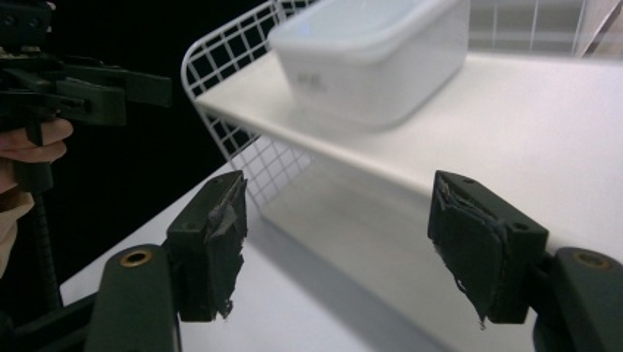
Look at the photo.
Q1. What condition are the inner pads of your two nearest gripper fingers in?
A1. Their inner edges look worn and ragged.

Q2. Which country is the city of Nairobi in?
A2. Nairobi is in Kenya.

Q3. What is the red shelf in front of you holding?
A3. The shelf is white, not red; it holds a whitish container.

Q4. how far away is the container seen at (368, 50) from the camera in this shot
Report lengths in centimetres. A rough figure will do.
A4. 20 centimetres

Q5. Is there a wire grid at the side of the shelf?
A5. Yes, a white one.

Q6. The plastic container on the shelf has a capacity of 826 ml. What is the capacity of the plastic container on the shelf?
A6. 826 ml

